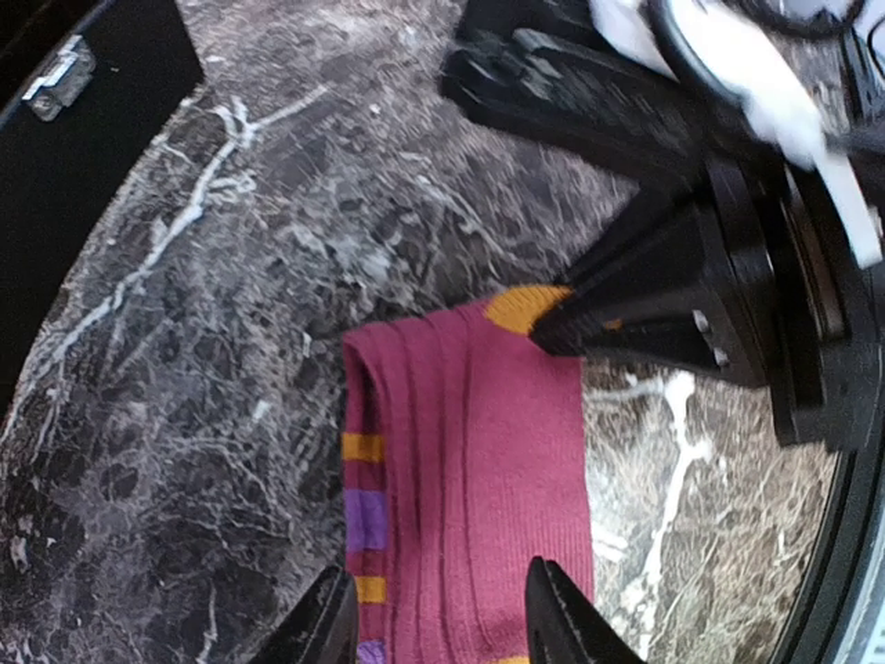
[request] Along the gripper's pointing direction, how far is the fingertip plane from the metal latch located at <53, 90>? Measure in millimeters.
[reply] 73
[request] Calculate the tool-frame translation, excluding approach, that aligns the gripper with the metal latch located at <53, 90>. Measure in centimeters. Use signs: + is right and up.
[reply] (-13.3, 11.8)
